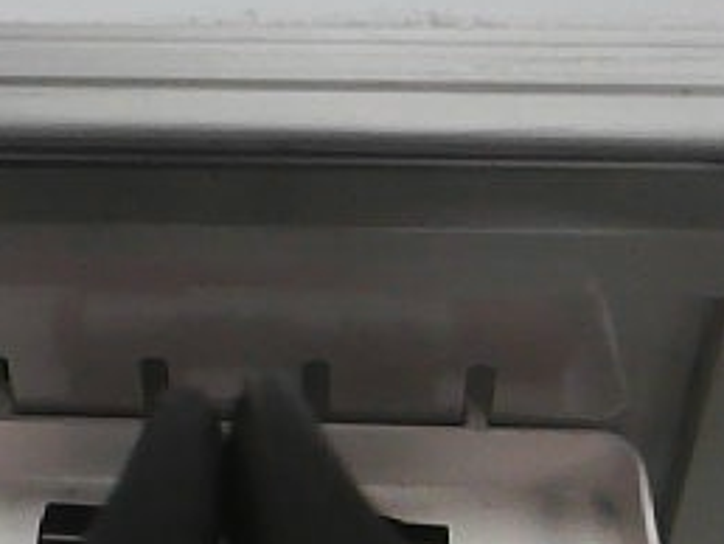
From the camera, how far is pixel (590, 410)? 357 mm.
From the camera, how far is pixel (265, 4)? 226 mm.
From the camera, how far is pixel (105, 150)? 229 mm.
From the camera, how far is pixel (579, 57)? 228 mm.
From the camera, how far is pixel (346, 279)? 314 mm.
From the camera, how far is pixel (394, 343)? 341 mm.
